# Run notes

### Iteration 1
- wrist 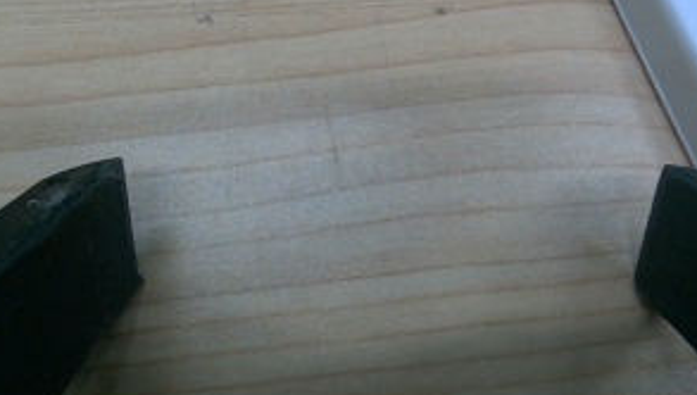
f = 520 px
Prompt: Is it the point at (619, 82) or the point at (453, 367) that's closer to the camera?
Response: The point at (453, 367)


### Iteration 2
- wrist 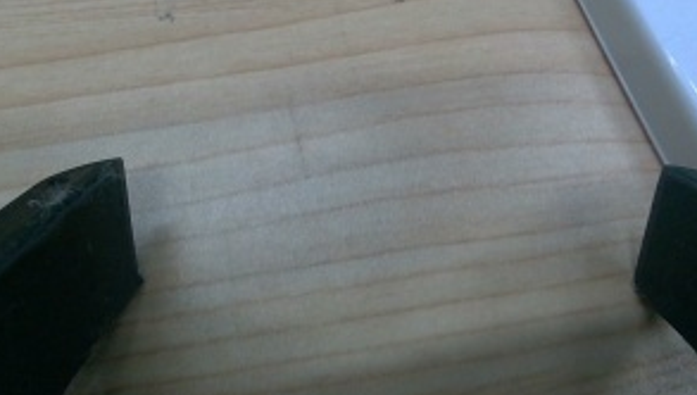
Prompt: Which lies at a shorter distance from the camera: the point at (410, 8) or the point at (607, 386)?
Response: The point at (607, 386)

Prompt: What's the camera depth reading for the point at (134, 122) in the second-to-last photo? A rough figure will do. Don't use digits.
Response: One hundred eight millimetres


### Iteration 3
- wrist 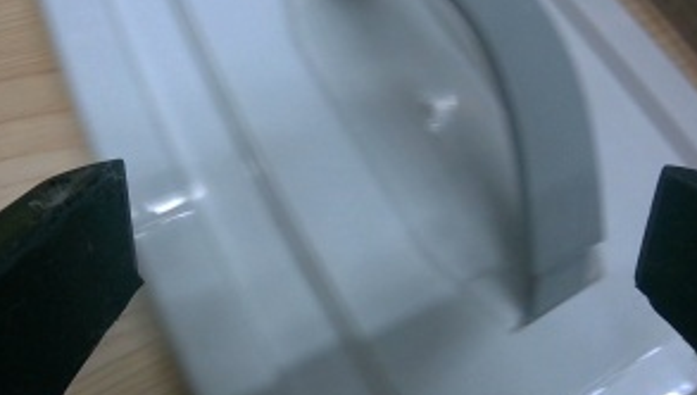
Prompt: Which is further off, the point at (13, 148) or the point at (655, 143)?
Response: The point at (655, 143)

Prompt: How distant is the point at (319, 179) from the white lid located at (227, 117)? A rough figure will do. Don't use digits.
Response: Thirty-three millimetres

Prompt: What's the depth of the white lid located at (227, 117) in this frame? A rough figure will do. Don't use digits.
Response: One hundred fifty millimetres


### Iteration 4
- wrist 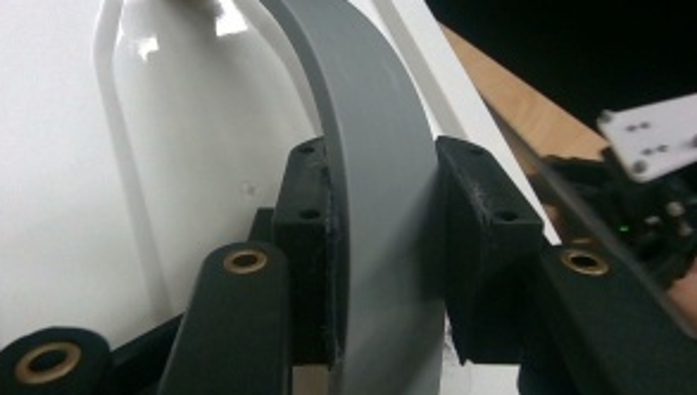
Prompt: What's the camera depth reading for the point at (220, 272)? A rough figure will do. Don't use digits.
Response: Sixty-nine millimetres

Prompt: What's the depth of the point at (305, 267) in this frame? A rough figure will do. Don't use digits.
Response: Seventy-nine millimetres

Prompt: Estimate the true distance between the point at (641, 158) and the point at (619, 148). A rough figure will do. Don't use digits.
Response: Twelve millimetres


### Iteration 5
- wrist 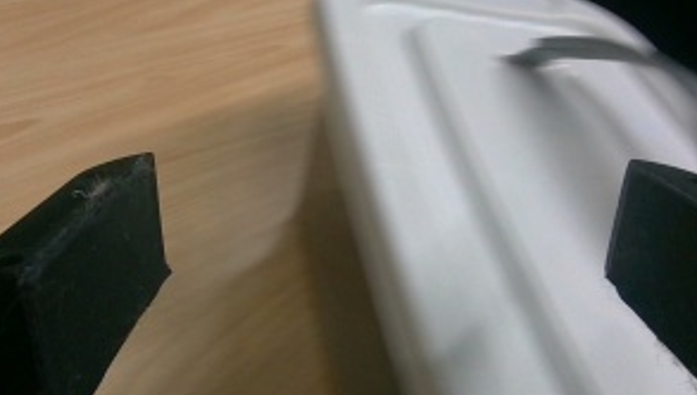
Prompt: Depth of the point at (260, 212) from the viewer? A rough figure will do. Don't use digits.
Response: Two hundred eighty-eight millimetres

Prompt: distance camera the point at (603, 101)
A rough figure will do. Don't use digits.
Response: Two hundred thirty-five millimetres

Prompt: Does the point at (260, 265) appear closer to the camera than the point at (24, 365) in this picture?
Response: Nope

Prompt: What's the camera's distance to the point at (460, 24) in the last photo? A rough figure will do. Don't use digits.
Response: Two hundred thirty millimetres

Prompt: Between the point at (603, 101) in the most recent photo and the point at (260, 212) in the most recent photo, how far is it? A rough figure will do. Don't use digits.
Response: One hundred eighty-one millimetres

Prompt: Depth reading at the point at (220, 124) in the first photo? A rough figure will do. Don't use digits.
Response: One hundred eight millimetres

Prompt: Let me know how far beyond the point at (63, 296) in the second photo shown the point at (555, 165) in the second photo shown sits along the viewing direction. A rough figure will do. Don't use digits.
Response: Forty millimetres

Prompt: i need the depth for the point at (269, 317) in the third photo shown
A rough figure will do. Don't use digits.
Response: One hundred thirty-two millimetres

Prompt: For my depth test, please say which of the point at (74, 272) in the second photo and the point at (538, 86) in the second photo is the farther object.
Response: The point at (538, 86) in the second photo

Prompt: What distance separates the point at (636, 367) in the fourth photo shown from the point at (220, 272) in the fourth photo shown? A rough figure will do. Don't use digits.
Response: Forty-nine millimetres

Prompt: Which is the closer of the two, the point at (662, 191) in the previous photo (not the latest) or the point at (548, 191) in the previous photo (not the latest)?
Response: The point at (662, 191) in the previous photo (not the latest)

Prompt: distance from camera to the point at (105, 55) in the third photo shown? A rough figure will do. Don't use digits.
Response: One hundred forty-seven millimetres

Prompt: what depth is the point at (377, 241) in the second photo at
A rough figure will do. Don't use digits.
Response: One hundred millimetres

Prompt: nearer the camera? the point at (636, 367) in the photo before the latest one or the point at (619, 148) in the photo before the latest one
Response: The point at (636, 367) in the photo before the latest one

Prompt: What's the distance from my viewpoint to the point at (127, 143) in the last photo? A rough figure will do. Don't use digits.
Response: Two hundred eighty-nine millimetres

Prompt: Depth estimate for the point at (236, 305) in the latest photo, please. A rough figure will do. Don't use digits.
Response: Two hundred fifty-two millimetres

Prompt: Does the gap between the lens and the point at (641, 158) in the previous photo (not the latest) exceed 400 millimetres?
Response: Nope

